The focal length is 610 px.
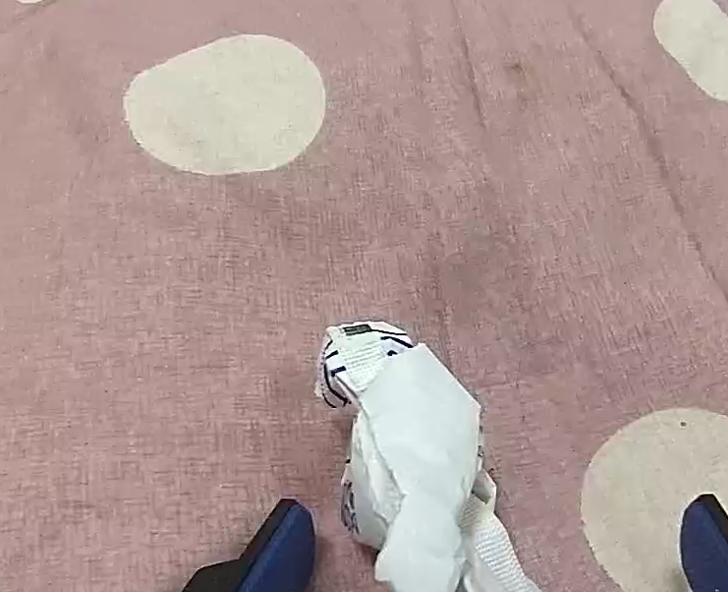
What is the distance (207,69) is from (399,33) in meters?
0.072

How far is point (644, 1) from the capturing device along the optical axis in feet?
0.714

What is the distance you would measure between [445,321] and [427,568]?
0.306 ft

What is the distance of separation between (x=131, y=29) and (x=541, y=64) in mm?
168

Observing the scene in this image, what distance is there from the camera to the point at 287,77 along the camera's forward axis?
0.202 metres

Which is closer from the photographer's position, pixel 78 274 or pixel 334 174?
pixel 78 274

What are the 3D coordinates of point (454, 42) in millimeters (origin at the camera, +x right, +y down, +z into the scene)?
(30, -95, 211)

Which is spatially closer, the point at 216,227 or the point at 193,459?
the point at 193,459

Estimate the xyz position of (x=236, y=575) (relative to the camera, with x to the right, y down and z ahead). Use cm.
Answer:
(-2.3, 4.4, 9.0)

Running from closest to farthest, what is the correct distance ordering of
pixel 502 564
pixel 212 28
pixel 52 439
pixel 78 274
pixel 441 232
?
1. pixel 502 564
2. pixel 52 439
3. pixel 78 274
4. pixel 441 232
5. pixel 212 28

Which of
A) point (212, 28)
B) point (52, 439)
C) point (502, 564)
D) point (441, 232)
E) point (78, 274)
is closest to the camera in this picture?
point (502, 564)

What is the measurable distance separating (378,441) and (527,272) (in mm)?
92

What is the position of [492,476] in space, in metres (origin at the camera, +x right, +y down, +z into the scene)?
(0.032, 0.046, 0.148)

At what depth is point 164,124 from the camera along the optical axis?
0.611ft

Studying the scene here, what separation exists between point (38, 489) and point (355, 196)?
122 mm

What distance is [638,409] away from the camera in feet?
0.514

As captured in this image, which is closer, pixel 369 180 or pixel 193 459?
pixel 193 459

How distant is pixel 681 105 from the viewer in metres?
0.190

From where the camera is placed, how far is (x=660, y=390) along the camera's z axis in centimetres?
15.8

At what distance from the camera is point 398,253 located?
0.181 meters

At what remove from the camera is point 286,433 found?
0.465ft

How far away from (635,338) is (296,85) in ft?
0.459

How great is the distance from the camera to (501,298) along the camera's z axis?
0.583 feet
